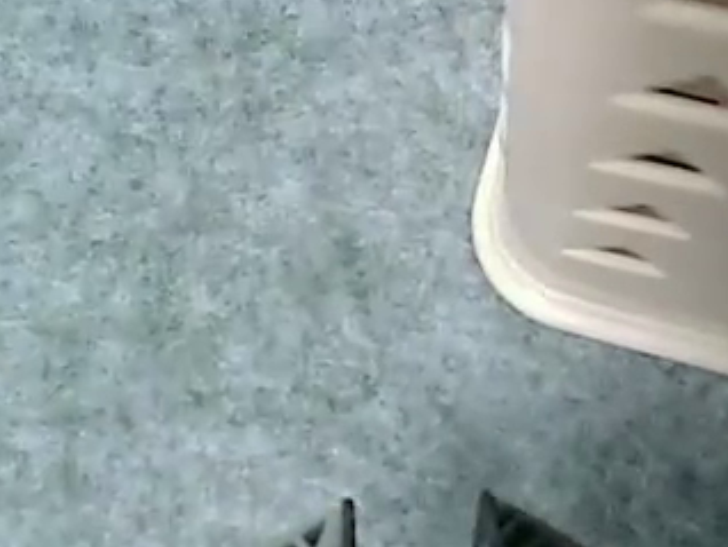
Input: Is distance camera to the point at (401, 69) smaller than 80mm?
Output: No
Input: Is the point at (671, 8) in excess of 100mm from the lens?
Output: No
Input: how far apart the point at (399, 21) and the point at (381, 33)
Measure in mm. Tell me briefly.
Output: My estimate is 3mm.
Input: I want to know how far the point at (401, 195) is from the camera. Measure in mm. Tell me briefly.
Output: 155mm or so.
Input: At what distance from the camera does the point at (399, 21) appear? Measure in mm. Tell me briefly.
Output: Around 161mm.
Input: Judging from the image, how far is the point at (401, 195) from the point at (671, 8)? Measure in mm. Tell me briefly.
Output: Just about 80mm.
